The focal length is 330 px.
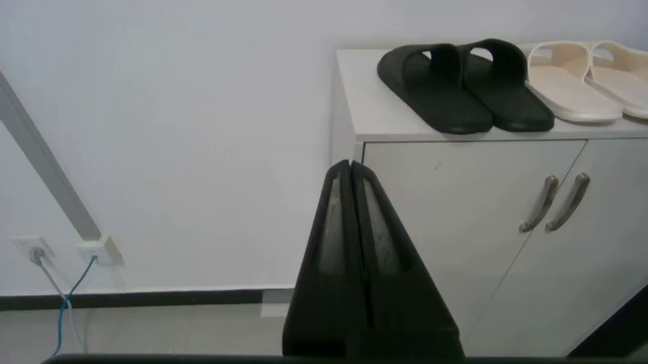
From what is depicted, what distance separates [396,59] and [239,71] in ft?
0.82

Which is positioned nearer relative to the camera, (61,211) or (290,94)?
(290,94)

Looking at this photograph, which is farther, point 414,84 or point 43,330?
point 43,330

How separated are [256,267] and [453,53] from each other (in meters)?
0.62

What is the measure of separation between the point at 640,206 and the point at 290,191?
0.51 meters

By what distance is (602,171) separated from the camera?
0.35 metres

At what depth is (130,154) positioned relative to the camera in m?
0.57

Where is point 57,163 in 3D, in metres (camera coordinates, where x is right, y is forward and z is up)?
(-0.462, 0.573, 0.039)

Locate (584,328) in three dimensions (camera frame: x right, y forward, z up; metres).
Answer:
(0.461, 0.573, -0.251)

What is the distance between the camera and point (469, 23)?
48.9 centimetres

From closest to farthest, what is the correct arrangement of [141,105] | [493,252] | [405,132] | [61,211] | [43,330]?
[405,132], [493,252], [141,105], [61,211], [43,330]

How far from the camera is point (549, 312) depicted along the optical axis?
533mm

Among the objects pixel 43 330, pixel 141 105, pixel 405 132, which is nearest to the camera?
pixel 405 132

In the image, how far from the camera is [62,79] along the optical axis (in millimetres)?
488

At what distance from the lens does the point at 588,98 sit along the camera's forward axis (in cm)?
33.1

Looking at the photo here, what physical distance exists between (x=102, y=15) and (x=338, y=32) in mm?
322

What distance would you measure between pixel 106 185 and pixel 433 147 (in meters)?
0.59

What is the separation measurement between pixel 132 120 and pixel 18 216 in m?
0.35

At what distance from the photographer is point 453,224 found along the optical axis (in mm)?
378

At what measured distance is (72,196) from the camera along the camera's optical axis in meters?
0.61

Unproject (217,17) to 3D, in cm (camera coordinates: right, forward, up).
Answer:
(-14.5, 45.5, 23.2)

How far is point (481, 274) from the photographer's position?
44.9 cm

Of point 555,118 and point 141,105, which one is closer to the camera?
point 555,118
